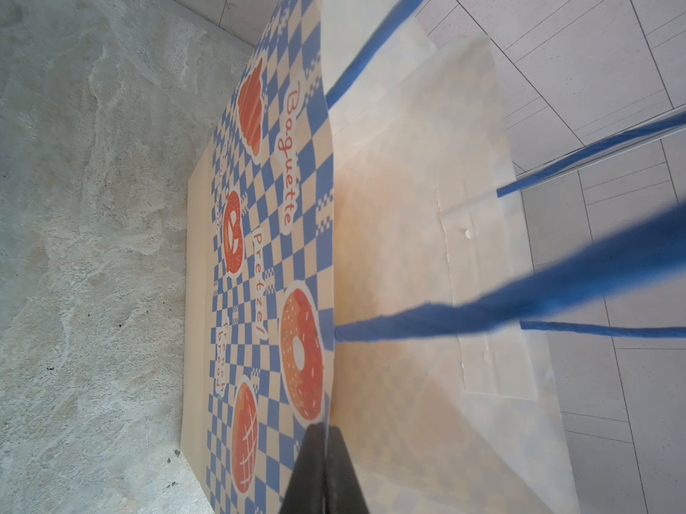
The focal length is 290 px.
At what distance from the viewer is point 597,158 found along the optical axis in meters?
0.77

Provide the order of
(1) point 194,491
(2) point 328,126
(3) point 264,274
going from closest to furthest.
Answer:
(2) point 328,126 < (3) point 264,274 < (1) point 194,491

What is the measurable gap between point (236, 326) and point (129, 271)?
191 mm

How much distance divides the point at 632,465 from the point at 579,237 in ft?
1.55

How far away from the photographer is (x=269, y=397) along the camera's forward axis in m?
0.12

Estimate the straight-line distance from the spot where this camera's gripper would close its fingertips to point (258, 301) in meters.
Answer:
0.07

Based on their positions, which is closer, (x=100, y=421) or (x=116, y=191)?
(x=100, y=421)

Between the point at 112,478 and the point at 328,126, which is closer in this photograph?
the point at 328,126

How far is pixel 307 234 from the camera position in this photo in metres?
0.10

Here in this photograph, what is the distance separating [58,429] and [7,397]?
0.04 metres

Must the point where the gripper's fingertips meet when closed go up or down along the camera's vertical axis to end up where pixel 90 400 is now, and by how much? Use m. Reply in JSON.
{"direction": "down", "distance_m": 0.065}

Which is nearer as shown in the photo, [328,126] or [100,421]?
[328,126]

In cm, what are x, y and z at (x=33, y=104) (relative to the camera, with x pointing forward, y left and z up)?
(25.2, 29.0, 13.4)

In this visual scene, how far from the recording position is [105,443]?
9.31 inches

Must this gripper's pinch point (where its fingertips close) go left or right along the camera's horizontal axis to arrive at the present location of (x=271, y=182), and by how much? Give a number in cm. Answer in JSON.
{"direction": "left", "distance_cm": 2.6}

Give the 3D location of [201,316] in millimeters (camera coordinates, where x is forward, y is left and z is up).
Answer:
(236, 121, -48)

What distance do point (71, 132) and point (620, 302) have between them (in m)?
1.01

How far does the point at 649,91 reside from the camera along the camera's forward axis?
58.1 centimetres

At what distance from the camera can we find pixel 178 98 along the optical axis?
33.8cm

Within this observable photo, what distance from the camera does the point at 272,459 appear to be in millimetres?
112

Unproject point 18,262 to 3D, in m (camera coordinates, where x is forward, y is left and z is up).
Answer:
(0.225, 0.277, -0.004)

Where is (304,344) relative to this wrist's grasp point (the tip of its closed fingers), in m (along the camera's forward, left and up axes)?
(0.008, 0.006, 0.025)

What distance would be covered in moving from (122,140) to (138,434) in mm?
277

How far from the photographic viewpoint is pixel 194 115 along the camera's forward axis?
347 mm

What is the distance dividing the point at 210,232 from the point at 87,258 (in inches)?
5.44

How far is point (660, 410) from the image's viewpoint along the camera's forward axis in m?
0.62

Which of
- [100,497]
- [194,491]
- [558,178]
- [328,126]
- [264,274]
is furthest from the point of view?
[558,178]
